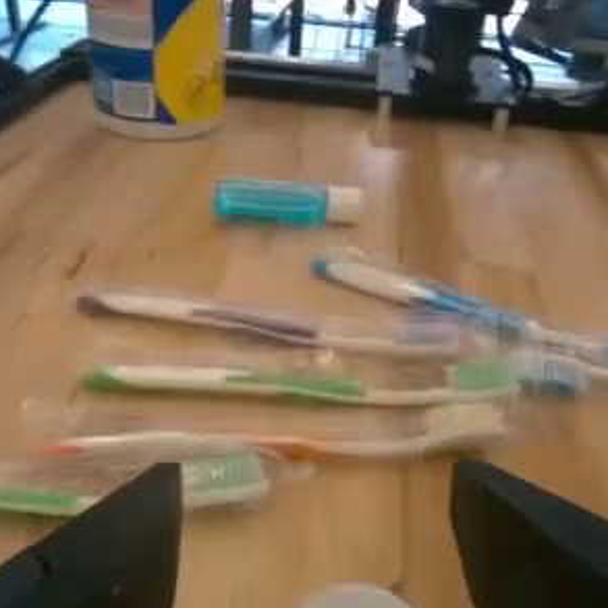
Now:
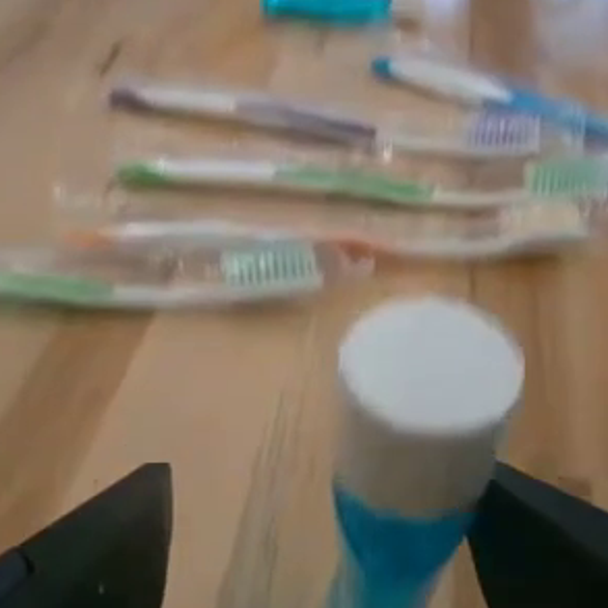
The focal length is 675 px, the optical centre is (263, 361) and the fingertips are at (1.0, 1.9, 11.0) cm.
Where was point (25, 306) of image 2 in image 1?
out of view
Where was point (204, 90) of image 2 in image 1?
[162, 295]
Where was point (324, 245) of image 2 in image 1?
[270, 450]
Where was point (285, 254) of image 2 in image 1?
[234, 465]
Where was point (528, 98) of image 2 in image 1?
[449, 297]
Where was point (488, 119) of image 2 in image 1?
[415, 321]
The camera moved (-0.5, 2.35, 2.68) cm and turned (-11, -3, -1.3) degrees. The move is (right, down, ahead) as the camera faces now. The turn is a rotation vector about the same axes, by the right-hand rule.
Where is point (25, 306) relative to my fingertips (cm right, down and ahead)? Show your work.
In image 1: out of view, so can't triangulate
Depth by eye ≈ 21.1 cm
Right of the camera = (x − centre x) × depth ÷ focal length = (25 − 263) × 21.1 ÷ 675 = -7.4 cm
Down from the camera = (y − centre y) × depth ÷ focal length = (306 − 361) × 21.1 ÷ 675 = -1.7 cm
From the fingertips = (right, down, depth) − fingertips = (-7.4, -1.7, 21.1) − (1.0, 1.9, 11.0) = (-8.4, -3.6, 10.1) cm
Would closing now pinch that exact spot? no
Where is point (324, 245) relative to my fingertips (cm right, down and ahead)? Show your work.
In image 1: (270, 450)
Lens distortion: small
Corrected for the turn = (270, 450) rotated by (11, 3, 1.3) degrees = (305, 320)
Parallax in y = 320 − 245 = 75 px
Pixels from centre = 320 − 361 = -41 px
Depth = (focal length × move down − pixels from centre × move ahead) ÷ parallax = (675 × 2.35 − (-41) × 2.68) ÷ 75 = (1586.25 − (-109.88)) ÷ 75 = 1696.13 ÷ 75 = 22.6 cm
Right of the camera = (x − centre x) × depth ÷ focal length = (324 − 263) × 22.6 ÷ 675 = 2.0 cm
Down from the camera = (y − centre y) × depth ÷ focal length = (245 − 361) × 22.6 ÷ 675 = -3.9 cm
From the fingertips = (right, down, depth) − fingertips = (2.0, -3.9, 22.6) − (1.0, 1.9, 11.0) = (1.0, -5.8, 11.6) cm
Would closing now pinch that exact spot? no
